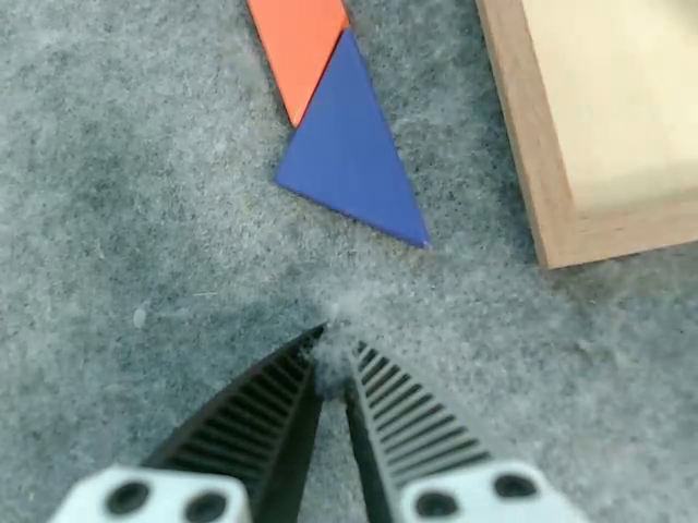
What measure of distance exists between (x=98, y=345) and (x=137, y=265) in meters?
0.028

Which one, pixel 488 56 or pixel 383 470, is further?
pixel 488 56

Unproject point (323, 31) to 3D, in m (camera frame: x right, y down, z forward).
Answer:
(-0.007, -0.066, 0.140)

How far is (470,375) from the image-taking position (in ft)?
0.433

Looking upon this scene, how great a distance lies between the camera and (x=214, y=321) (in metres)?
0.149

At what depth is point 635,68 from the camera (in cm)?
13.2

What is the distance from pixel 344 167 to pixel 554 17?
72mm

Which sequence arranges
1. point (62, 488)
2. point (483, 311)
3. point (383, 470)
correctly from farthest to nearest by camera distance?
point (62, 488), point (483, 311), point (383, 470)

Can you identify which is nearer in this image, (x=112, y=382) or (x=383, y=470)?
(x=383, y=470)

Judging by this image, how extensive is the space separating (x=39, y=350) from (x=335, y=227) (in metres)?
0.106

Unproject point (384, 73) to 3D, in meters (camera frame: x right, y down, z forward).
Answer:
(0.011, -0.058, 0.148)

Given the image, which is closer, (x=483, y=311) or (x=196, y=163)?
(x=483, y=311)

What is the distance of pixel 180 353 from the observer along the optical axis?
0.150m

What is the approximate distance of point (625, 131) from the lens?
13.0 cm

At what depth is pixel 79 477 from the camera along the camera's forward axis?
0.503ft

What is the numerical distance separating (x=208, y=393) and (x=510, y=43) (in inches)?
5.09

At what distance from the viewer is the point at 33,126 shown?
0.172 m

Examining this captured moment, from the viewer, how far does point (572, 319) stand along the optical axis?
0.422ft

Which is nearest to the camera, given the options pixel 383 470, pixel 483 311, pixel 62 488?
pixel 383 470

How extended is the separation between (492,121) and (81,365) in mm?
146

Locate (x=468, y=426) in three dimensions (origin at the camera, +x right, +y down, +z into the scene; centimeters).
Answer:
(2.2, 2.9, 8.8)

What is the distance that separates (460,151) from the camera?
14.1cm

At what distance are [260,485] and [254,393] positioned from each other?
0.080 ft
